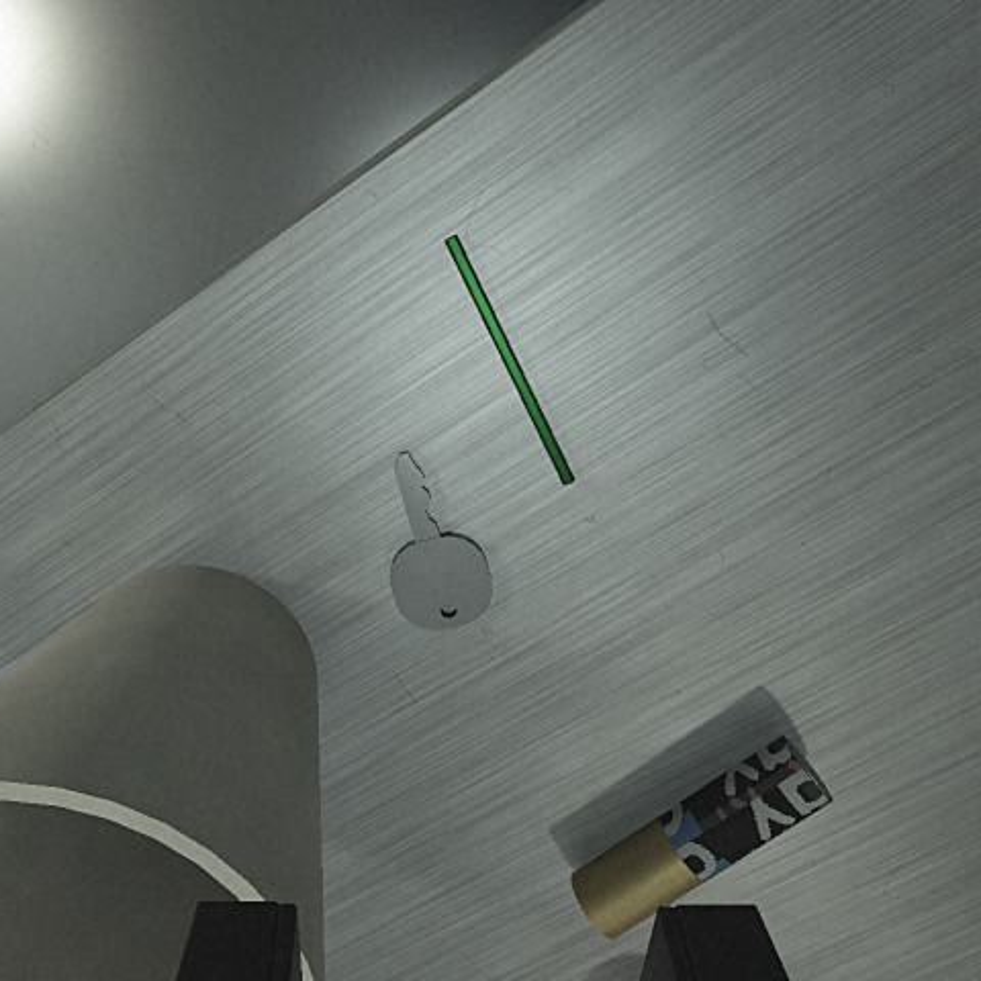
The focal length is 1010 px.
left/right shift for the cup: Left 5.4 cm
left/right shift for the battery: Right 6.6 cm
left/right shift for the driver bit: Right 1.7 cm
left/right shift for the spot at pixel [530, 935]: Right 3.0 cm
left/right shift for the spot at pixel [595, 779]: Right 4.4 cm
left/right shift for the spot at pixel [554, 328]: Right 2.7 cm
